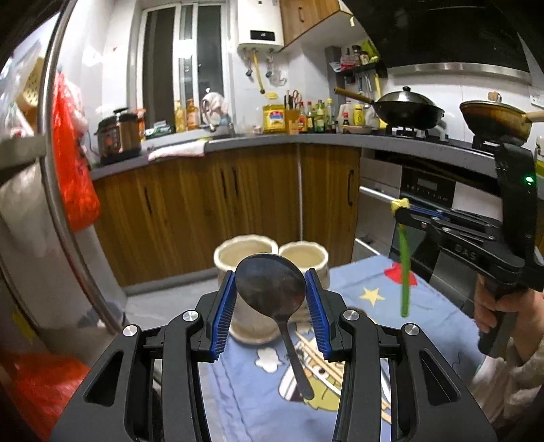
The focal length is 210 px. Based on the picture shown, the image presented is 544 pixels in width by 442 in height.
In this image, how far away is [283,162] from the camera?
1114mm

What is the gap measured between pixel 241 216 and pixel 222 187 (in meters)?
0.20

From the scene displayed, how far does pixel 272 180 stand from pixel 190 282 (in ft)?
2.54

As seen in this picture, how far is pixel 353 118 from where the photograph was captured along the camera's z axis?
121.9cm

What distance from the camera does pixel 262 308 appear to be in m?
0.11

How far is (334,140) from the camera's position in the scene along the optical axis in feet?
2.55

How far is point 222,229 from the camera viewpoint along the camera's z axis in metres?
1.13

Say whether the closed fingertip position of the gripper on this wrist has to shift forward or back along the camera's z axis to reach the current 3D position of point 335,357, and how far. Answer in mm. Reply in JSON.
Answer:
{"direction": "back", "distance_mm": 67}

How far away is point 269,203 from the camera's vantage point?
1175mm

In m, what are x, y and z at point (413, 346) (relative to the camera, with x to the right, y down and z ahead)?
(0.050, 0.043, 0.052)

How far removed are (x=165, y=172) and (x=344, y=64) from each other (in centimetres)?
132.2

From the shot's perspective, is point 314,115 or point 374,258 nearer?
point 374,258

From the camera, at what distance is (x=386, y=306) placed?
1.093ft

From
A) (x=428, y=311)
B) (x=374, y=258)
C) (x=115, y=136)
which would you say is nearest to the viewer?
(x=428, y=311)

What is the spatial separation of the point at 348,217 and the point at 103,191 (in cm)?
118.0

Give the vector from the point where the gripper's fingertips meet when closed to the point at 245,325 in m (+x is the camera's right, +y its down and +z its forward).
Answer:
(-0.039, 0.110, 0.145)

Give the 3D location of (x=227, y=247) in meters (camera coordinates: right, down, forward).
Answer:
(-0.063, 0.032, 0.285)

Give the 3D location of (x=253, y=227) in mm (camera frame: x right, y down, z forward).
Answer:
(-107, 14, 1194)

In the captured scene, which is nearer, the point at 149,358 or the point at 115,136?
the point at 149,358

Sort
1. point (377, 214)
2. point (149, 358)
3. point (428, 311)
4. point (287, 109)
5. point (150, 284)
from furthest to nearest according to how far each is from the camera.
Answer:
point (287, 109) → point (150, 284) → point (377, 214) → point (428, 311) → point (149, 358)

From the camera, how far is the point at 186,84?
1303mm

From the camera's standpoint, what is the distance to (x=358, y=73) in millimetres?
1056

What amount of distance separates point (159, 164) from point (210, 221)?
1.323ft

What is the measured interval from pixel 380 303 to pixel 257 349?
240 millimetres

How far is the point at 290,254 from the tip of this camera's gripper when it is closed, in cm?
21.0

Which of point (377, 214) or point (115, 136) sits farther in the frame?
point (115, 136)

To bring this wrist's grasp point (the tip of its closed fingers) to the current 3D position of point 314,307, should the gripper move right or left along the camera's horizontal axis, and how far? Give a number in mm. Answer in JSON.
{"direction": "right", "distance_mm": 20}
